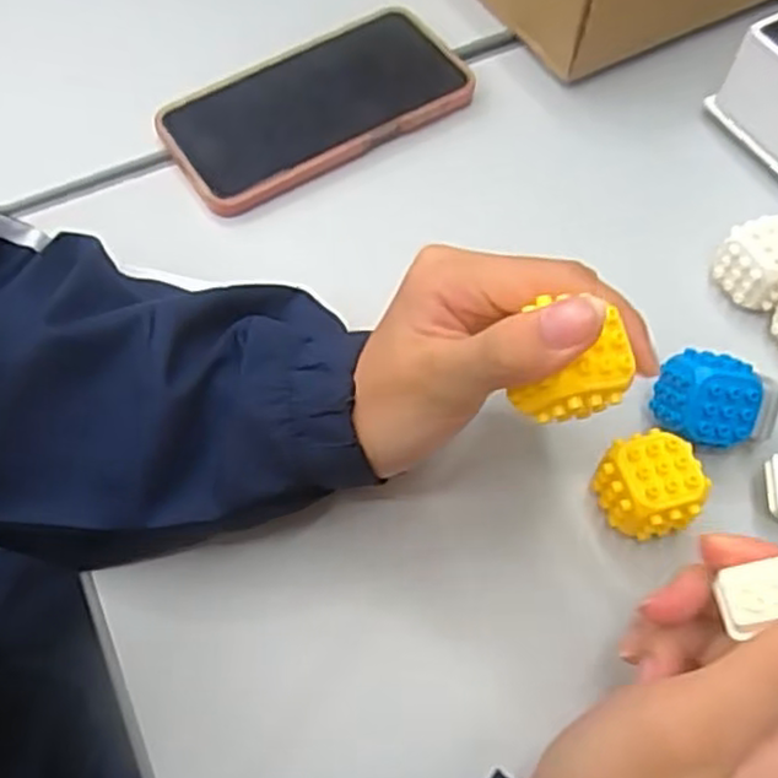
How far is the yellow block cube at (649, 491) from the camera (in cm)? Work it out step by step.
Edge pixels: (590, 484), (709, 484)
Actual size across the view ~ 4.8 cm
Size in the image = 709 - 590 = 119 px
Focal length ~ 820 px
Depth = focal length * actual size / size in the image = 820 * 4.8 / 119 = 33.1 cm
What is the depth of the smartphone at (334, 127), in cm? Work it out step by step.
Edge pixels: (181, 171), (448, 48)
Actual size across the view ~ 16.4 cm
Size in the image = sqrt((448 - 181)**2 + (171 - 48)**2) = 294 px
Depth = focal length * actual size / size in the image = 820 * 16.4 / 294 = 45.7 cm
